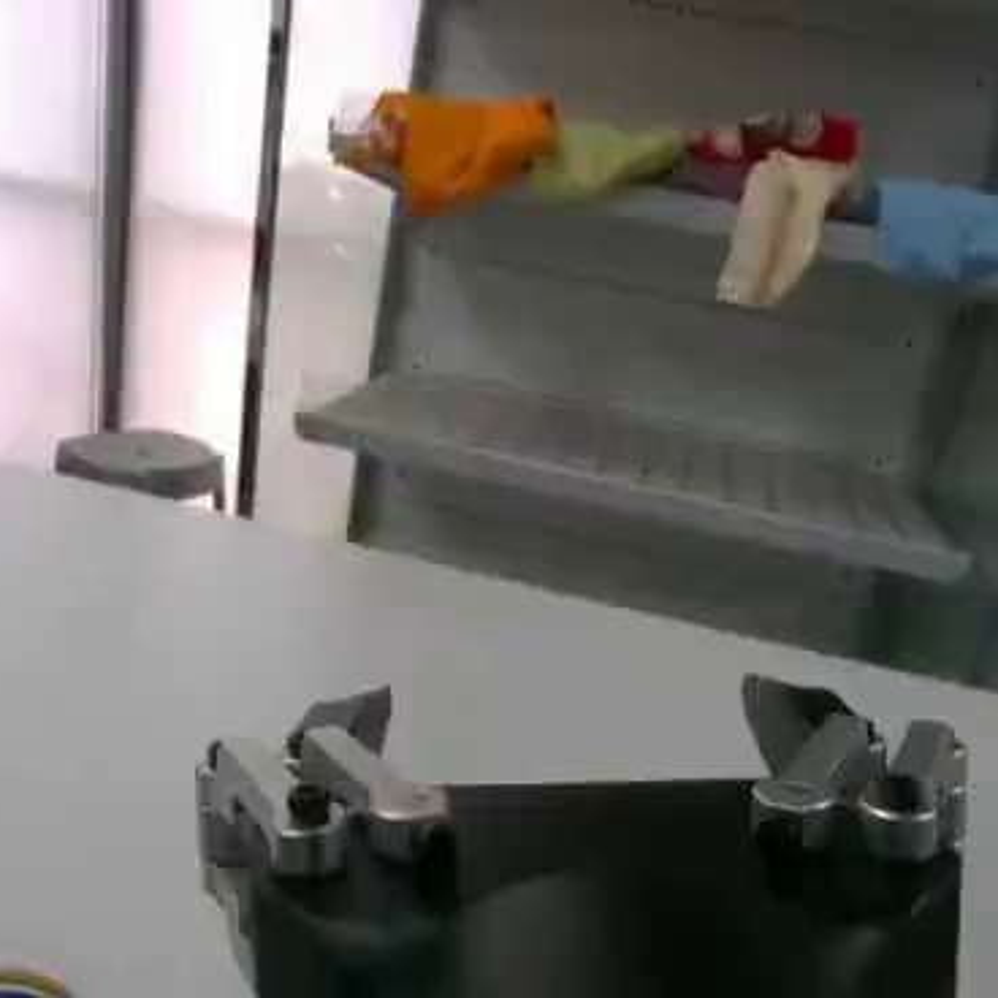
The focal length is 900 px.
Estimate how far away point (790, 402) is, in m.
1.454
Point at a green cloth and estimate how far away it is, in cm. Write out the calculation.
Position in the image: (606, 158)
Edges: (538, 160), (676, 160)
Apparent span = 676 - 538 = 138 px
Real span: about 16.6 cm
Depth = focal length * real span / apparent span = 900 * 16.6 / 138 = 108.3 cm
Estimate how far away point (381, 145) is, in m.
1.084
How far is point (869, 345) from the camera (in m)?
1.406
